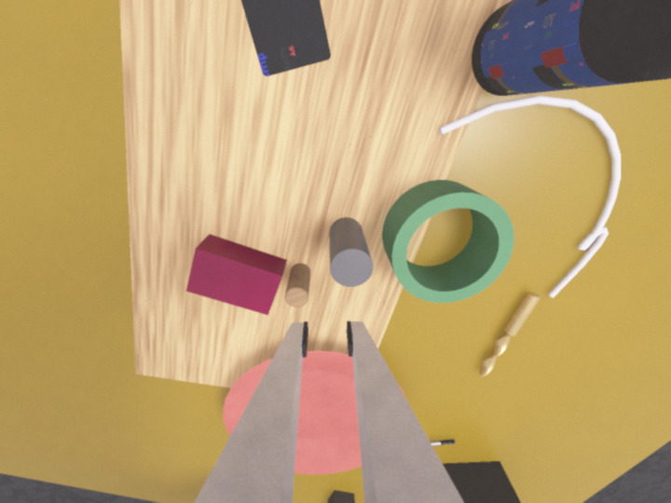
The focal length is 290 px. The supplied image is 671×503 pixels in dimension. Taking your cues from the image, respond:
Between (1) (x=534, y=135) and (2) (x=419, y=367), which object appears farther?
(2) (x=419, y=367)

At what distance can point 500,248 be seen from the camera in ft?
0.792

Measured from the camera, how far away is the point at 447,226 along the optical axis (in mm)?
284

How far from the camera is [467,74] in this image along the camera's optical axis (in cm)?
23.0

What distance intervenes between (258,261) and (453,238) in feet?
0.621

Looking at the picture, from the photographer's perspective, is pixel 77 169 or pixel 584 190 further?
pixel 584 190

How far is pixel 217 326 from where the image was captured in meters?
0.326

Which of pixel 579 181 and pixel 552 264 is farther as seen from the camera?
pixel 552 264

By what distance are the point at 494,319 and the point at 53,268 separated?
1.527 feet

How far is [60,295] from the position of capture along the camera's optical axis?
30.4 cm

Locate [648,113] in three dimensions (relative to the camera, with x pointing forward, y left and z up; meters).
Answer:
(0.246, -0.262, 0.116)

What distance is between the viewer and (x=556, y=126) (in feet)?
0.814

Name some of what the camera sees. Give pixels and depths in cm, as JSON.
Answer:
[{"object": "plate", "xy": [318, 412], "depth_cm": 38.5}, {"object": "block", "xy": [235, 274], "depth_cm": 26.1}, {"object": "bottle", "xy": [572, 45], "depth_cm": 13.7}, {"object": "cylinder", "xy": [349, 253], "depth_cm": 21.3}]

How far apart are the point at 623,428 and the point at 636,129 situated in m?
0.431

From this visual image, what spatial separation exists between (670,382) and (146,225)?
25.85 inches

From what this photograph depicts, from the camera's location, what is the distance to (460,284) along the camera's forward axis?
262 millimetres

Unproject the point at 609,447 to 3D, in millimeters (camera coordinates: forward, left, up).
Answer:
(443, -412, -296)

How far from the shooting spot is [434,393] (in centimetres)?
38.2
